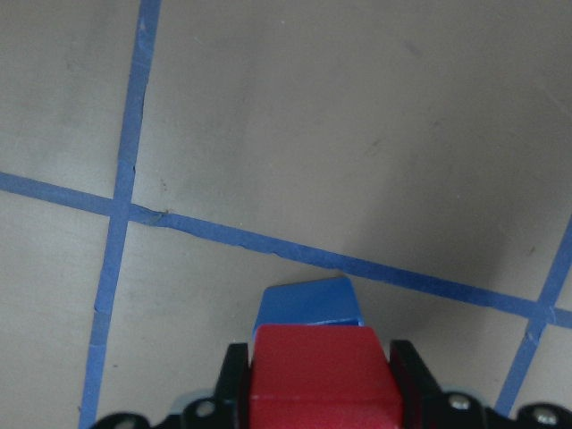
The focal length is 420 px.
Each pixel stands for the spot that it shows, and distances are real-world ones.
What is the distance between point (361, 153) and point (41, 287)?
0.195 metres

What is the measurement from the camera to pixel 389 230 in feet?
0.725

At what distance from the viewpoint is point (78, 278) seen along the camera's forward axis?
235 mm

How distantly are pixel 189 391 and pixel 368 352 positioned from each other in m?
0.139

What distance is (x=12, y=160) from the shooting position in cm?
22.2

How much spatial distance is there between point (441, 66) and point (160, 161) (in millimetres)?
150

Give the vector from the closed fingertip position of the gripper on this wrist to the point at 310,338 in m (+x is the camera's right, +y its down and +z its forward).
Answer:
(-0.003, -0.009, 0.005)

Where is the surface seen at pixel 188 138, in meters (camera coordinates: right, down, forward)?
(-0.052, -0.040, 0.215)

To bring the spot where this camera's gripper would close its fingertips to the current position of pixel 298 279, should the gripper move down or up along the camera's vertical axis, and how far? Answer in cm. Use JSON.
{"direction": "up", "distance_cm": 2.2}

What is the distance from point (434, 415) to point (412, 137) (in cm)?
13.9

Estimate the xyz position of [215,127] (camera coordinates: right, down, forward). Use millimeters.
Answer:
(-37, -45, 214)

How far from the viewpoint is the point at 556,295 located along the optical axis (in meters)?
0.225

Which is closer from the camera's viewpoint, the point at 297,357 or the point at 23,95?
the point at 297,357

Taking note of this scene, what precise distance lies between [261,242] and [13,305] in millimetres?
150

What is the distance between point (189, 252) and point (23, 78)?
0.124 meters

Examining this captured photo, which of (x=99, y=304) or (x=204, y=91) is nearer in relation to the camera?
(x=204, y=91)

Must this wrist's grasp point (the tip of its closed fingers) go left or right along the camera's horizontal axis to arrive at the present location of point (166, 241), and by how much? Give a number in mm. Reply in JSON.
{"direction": "left", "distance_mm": 78}

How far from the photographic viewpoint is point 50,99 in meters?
0.214

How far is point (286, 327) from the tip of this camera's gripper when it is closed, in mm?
21

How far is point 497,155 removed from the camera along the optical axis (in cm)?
21.0

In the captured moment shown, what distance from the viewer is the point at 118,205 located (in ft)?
0.737

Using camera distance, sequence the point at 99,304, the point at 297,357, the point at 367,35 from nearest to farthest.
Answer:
the point at 297,357, the point at 367,35, the point at 99,304

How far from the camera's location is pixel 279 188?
0.219 metres

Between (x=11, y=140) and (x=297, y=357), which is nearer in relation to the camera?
(x=297, y=357)

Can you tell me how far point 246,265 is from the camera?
0.229 metres

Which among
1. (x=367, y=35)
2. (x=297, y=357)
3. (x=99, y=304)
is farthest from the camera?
(x=99, y=304)

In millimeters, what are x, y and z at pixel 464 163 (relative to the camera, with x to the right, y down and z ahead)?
(90, -26, 212)
